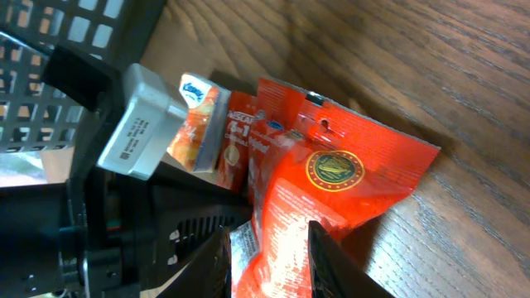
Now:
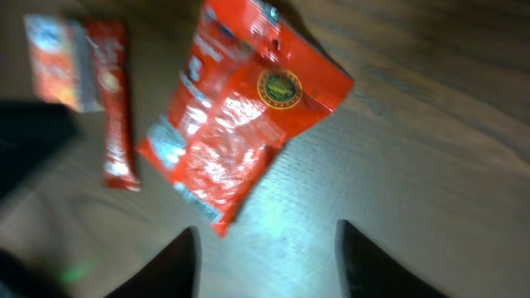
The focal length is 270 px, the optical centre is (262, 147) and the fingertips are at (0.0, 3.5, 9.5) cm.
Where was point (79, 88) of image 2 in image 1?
[197, 149]
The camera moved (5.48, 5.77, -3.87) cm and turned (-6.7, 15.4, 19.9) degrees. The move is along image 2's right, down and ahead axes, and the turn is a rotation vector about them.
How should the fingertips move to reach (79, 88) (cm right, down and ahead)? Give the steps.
Match in image 1: (197, 149)
Lens distortion: small
Without the rotation = (197, 149) rotated by (6.7, -15.4, -19.9) degrees = (114, 154)
Parallax in y = 154 − 88 = 66 px
Pixels from centre = 154 − 147 = 7 px
Depth = (focal length × move down − pixels from centre × move ahead) ÷ parallax = (270 × 5.77 − 7 × (-3.87)) ÷ 66 = (1557.9 − (-27.09)) ÷ 66 = 1584.99 ÷ 66 = 24.0 cm
Right of the camera ≈ -16.5 cm
Down from the camera ≈ -5.3 cm
Offset = (right, down, depth) − fingertips = (-16.5, -5.3, 24.0) − (0.0, 3.5, 9.5) = (-16.5, -8.8, 14.5) cm
Is that point where the fingertips would close? no
